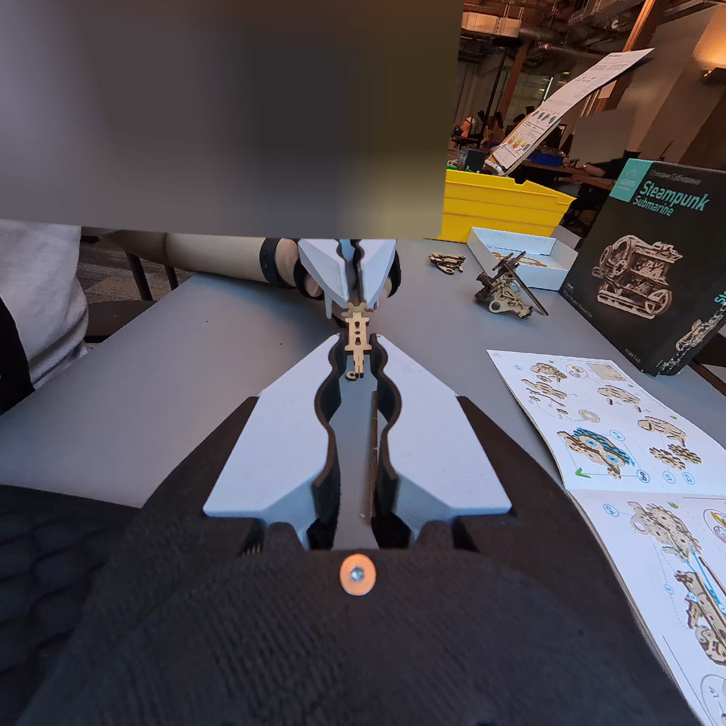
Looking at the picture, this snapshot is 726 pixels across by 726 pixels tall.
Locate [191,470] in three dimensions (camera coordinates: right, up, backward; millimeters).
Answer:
(-41, -25, -72)

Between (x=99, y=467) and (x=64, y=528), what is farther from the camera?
(x=99, y=467)

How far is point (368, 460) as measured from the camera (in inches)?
7.80

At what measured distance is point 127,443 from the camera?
7.40 inches

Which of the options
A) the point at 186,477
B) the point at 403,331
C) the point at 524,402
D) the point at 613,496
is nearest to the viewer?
the point at 186,477

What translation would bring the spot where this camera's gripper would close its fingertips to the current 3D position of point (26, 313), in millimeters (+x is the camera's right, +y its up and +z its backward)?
(-221, 19, -48)

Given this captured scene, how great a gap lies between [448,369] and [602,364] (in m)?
0.176

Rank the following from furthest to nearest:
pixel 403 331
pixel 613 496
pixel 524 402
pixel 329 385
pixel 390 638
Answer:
pixel 403 331
pixel 524 402
pixel 613 496
pixel 329 385
pixel 390 638

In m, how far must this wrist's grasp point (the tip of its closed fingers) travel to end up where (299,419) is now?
0.075

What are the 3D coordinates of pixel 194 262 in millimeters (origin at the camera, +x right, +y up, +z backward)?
(-201, 119, -364)

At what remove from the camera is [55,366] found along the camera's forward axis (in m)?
0.242

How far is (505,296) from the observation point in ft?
1.228

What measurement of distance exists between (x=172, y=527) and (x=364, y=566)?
0.129 feet

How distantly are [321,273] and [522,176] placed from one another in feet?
15.498

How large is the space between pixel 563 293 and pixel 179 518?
20.90 inches

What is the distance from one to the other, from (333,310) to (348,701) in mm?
266

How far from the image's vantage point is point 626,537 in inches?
6.87

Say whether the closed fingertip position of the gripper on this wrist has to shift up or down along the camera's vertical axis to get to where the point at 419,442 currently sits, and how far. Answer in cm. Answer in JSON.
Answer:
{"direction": "down", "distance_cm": 3.4}

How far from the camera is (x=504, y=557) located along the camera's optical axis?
5.6 cm

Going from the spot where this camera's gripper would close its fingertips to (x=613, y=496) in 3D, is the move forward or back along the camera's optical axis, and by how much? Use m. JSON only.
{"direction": "forward", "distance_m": 0.042}

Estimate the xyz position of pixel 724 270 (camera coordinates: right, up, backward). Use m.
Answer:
(0.299, 0.076, -0.252)

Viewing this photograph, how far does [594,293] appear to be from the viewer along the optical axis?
0.390m

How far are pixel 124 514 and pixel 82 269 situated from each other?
2.313 meters

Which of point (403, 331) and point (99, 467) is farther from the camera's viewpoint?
point (403, 331)

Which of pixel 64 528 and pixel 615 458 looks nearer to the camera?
pixel 64 528

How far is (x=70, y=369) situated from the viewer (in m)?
0.228

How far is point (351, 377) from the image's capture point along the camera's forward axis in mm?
231
